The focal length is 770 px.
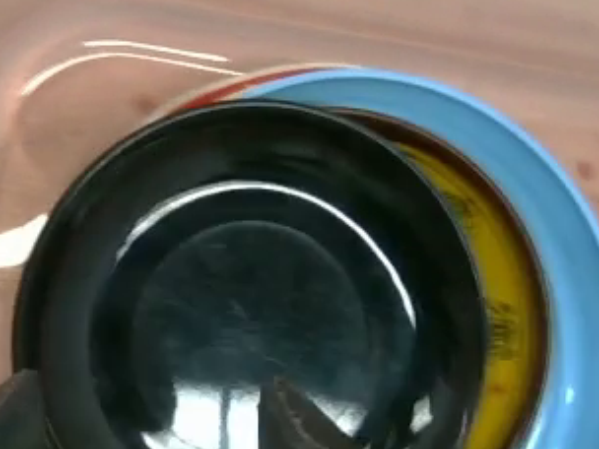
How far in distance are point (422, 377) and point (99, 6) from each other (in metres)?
0.192

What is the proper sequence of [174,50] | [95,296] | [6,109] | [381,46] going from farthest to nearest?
[381,46] > [174,50] > [6,109] > [95,296]

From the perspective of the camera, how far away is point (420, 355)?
0.902ft

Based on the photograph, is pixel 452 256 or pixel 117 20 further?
pixel 117 20

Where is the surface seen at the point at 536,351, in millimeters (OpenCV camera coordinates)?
(86, 47, 293)

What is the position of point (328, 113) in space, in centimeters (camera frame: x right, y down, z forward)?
(0.8, -3.6, 26.1)

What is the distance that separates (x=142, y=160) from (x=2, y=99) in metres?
0.089

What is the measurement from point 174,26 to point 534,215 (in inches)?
6.31

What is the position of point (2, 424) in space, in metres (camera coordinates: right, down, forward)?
(-0.045, 0.030, 0.110)

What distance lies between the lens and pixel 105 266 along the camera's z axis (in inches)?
9.48

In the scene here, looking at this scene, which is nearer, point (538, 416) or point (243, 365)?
point (243, 365)

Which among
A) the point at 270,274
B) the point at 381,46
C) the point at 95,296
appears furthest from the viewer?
the point at 381,46

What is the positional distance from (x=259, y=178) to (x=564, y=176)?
0.379 ft

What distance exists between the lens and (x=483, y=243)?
295 mm

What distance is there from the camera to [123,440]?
0.237 meters

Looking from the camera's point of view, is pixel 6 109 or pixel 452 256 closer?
pixel 452 256

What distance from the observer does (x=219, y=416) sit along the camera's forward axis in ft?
0.828

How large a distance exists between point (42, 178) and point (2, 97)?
3.5cm

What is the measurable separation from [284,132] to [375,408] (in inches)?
3.93

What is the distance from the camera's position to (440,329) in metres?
0.273

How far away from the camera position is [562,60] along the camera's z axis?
39.0 cm

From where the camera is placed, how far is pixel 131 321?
0.804ft

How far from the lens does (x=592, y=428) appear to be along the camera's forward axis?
295 mm
